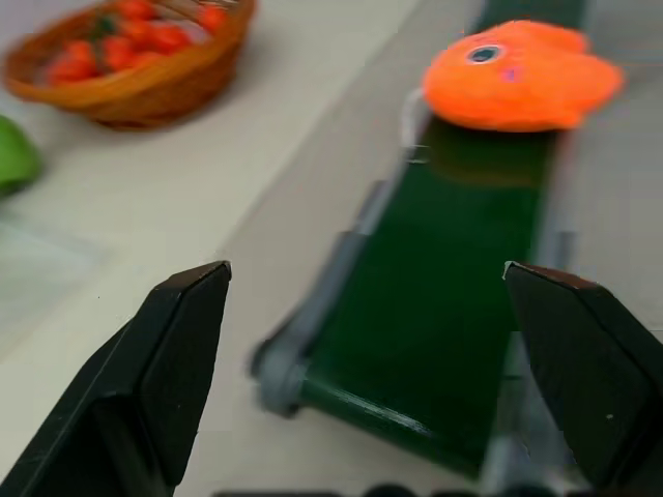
In camera coordinates, the surface at (191, 398) has a depth of 7.4 centimetres.
In the real scene, the toy at (517, 77) and the surface at (524, 77) are separated by 0.4 centimetres, point to point.
The camera is separated from the surface at (524, 77) by 21.8 centimetres.
The distance between the lens and the surface at (397, 207) is 21.7 centimetres.
The camera is separated from the toy at (517, 77) by 21.9 centimetres.
